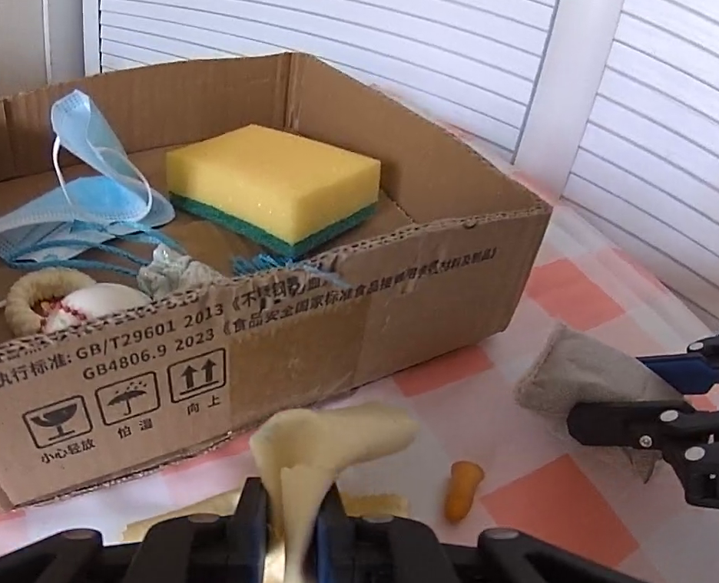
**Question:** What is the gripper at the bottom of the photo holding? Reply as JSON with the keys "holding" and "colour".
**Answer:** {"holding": "soft, bent piece of material", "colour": "pale yellow"}

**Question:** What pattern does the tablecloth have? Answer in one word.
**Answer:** Checkered

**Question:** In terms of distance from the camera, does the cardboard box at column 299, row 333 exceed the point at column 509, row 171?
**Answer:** no

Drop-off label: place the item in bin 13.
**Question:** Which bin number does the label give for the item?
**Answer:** The label says the item goes in bin 13.

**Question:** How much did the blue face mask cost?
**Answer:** The photo can't tell us what the face mask cost.

